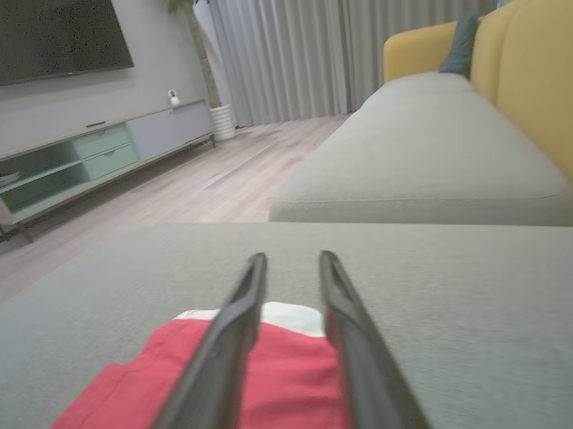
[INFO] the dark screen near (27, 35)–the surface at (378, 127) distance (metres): 2.38
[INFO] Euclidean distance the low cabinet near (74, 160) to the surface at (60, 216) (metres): 0.43
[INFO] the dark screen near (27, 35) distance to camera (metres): 1.92
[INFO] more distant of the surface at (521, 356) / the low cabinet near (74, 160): low cabinet near (74, 160)
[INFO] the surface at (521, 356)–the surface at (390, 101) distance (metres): 1.37
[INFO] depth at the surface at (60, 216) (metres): 2.09
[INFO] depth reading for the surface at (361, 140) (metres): 0.80
